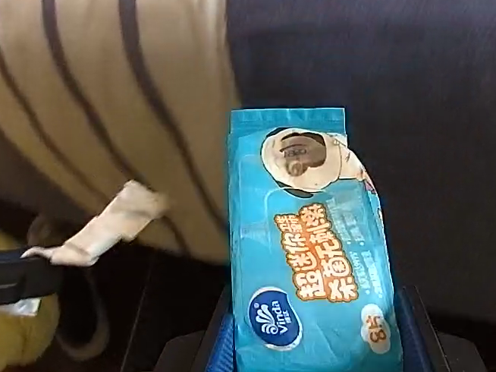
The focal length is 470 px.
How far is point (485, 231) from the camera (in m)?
0.199
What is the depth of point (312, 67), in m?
0.162
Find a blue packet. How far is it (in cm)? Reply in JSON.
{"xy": [318, 338], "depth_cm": 10.5}
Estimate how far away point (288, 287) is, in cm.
11.3
